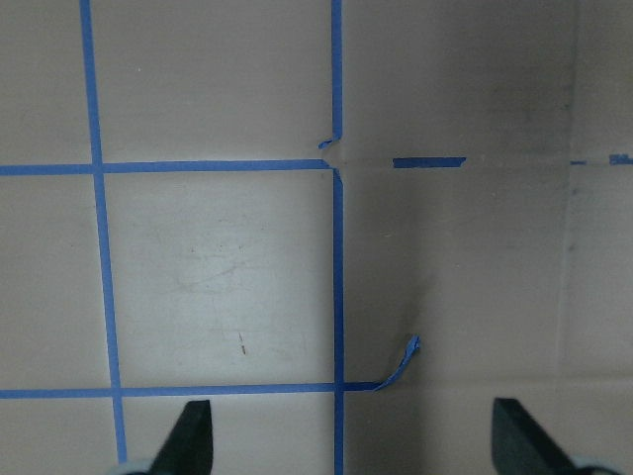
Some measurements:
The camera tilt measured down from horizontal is 81 degrees.
